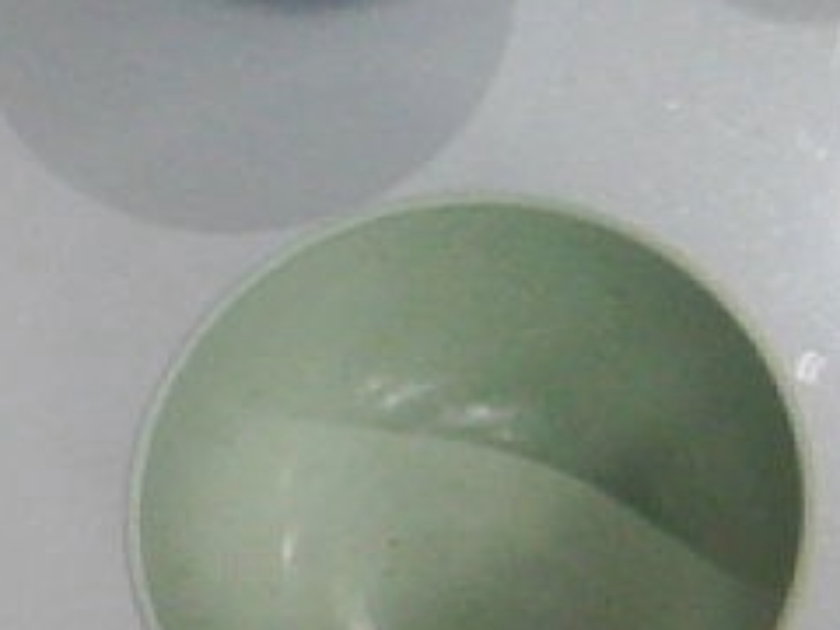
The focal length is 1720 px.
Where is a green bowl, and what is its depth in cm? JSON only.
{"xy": [470, 467], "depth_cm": 39.2}
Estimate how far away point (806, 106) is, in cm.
42.9
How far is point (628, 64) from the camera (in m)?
0.43
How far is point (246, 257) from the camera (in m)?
0.42
